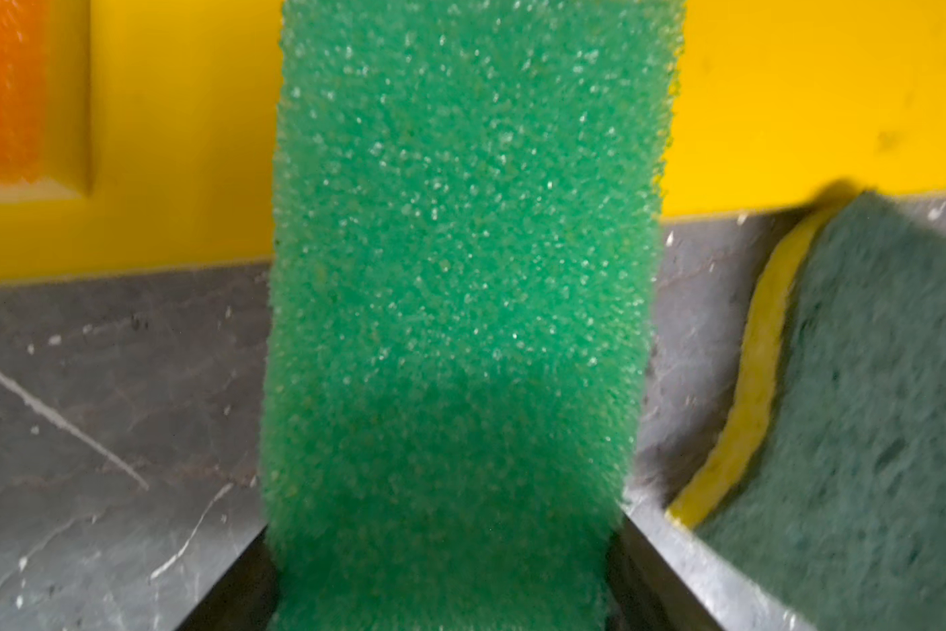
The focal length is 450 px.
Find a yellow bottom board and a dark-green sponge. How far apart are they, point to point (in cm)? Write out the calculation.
Yellow bottom board: pixel (889, 57), depth ≈ 15.0 cm
Dark-green sponge: pixel (473, 107), depth ≈ 7.5 cm
Offset in the image plane ≈ 14.9 cm
Depth offset = 15.0 - 7.5 = 7.5 cm
Total distance = sqrt(offset in the image plane^2 + depth offset^2) = sqrt(14.9^2 + 7.5^2) = 16.7 cm
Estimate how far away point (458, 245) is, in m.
0.075
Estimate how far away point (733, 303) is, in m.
0.150
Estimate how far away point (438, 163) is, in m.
0.074
